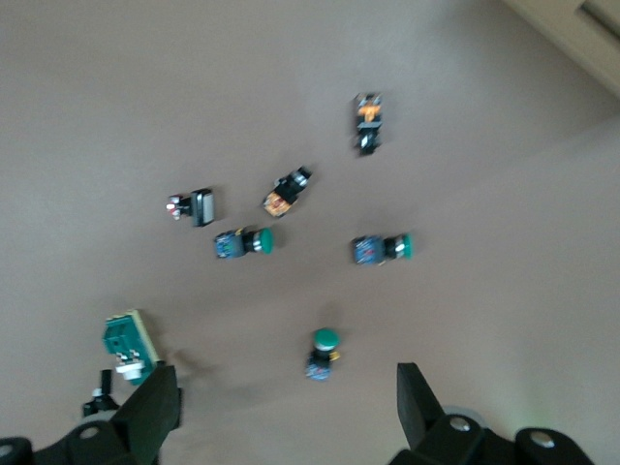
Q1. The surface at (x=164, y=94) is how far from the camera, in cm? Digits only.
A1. 51.0

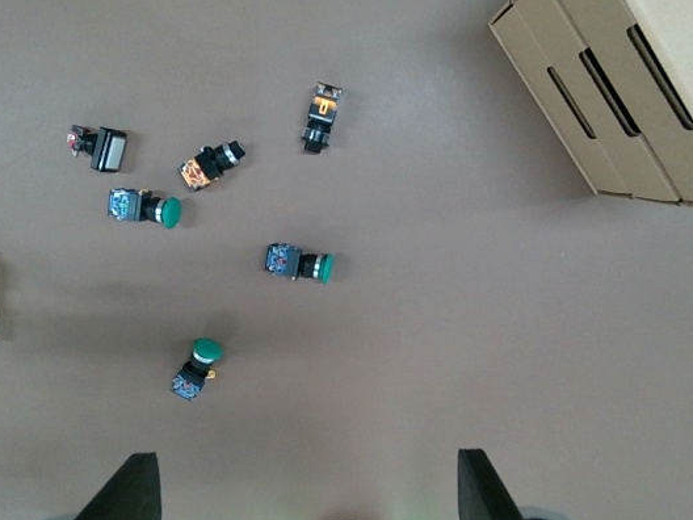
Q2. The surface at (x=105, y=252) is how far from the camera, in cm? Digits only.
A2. 64.4

